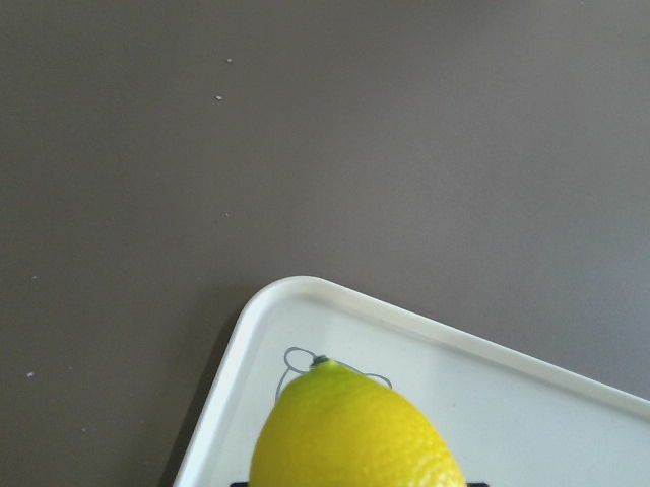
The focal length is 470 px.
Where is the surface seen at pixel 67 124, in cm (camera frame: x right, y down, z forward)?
(-13.5, -6.4, 24.7)

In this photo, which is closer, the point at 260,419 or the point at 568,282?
the point at 260,419

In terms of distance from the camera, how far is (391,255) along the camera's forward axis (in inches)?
10.62

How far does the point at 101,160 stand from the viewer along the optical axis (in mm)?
246

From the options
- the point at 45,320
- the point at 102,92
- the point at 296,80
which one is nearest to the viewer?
the point at 45,320

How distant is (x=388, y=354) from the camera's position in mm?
253

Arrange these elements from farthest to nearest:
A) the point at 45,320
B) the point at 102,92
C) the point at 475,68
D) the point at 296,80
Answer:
1. the point at 475,68
2. the point at 296,80
3. the point at 102,92
4. the point at 45,320

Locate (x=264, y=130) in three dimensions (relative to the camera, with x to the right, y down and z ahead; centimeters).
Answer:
(-3.5, -6.7, 27.1)

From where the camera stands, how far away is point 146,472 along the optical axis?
215mm

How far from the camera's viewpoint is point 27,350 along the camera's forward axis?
217mm

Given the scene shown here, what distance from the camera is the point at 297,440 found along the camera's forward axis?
0.144 m

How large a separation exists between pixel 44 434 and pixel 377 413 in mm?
152

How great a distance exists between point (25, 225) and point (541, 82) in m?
0.329

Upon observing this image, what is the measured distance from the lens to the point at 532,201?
0.301 meters

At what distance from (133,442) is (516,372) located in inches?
8.02

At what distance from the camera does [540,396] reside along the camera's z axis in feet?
0.876

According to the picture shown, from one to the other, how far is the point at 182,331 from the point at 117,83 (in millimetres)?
140

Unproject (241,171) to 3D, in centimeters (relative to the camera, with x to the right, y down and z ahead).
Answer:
(-4.7, -4.1, 26.2)

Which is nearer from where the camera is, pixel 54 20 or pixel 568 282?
pixel 54 20

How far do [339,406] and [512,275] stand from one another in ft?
0.555

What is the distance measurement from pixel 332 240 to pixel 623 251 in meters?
0.195

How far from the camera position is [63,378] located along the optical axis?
21.7 cm

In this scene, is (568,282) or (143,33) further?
(568,282)
